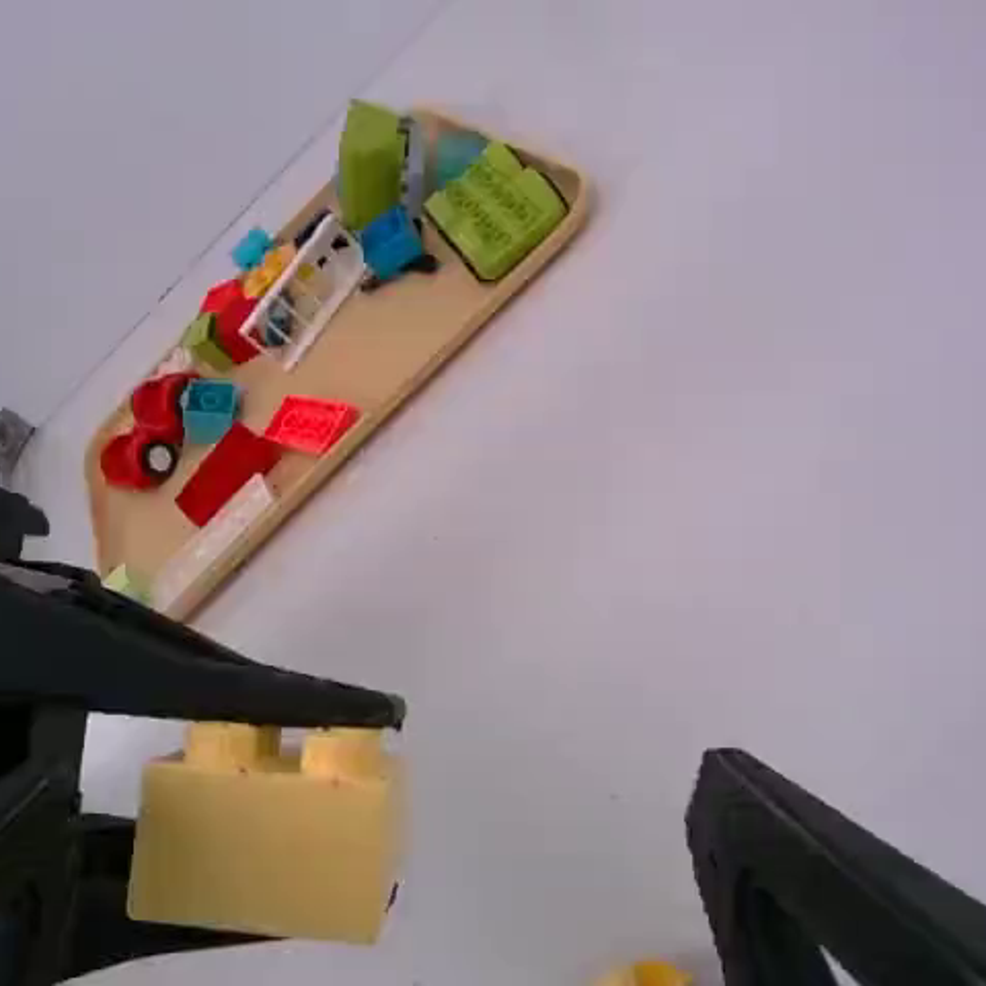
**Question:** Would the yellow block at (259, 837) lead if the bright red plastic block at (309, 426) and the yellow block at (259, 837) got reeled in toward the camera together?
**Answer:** Yes.

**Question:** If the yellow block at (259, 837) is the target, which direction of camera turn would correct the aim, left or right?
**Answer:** Left.

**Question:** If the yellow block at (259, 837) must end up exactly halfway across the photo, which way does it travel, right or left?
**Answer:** Right.

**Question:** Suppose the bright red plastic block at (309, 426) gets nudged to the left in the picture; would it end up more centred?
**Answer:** No.

